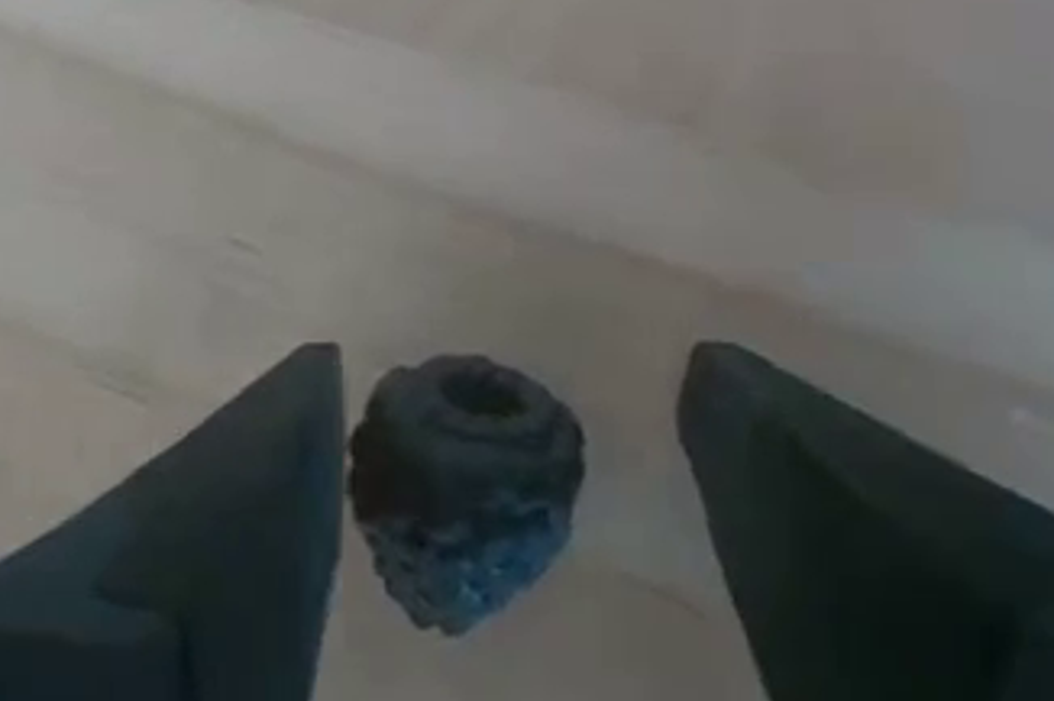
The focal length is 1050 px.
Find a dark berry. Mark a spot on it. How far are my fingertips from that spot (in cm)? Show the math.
Where the fingertips would meet: pixel (548, 402), depth ~ 10.9 cm
Dark berry: pixel (463, 489), depth ~ 8.6 cm
Forward = object depth - fingertip depth = 8.6 - 10.9 = -2.3 cm
Right of the fingertips ~ -0.9 cm
Down from the fingertips ~ 0.3 cm
Distance = sqrt(forward**2 + right**2 + down**2) = sqrt((-2.3)**2 + (-0.9)**2 + 0.3**2) = 2.5 cm
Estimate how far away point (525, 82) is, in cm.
9.5
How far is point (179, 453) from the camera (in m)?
0.076
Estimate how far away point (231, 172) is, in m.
0.101
